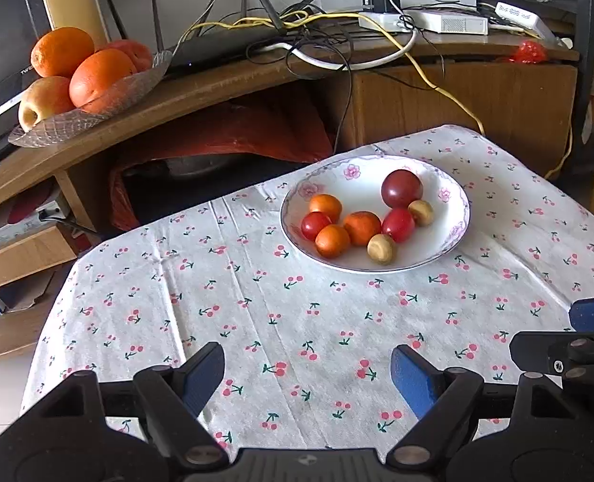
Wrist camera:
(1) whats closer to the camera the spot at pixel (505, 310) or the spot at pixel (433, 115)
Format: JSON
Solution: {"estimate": "spot at pixel (505, 310)"}
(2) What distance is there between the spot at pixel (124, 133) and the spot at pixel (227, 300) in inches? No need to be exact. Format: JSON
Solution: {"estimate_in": 9}
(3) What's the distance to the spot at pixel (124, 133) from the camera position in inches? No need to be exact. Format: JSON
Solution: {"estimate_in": 14}
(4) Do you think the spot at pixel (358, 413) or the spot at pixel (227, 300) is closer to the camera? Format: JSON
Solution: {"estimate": "spot at pixel (358, 413)"}
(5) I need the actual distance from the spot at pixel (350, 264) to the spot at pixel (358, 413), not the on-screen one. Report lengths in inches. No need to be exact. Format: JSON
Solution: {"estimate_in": 5}
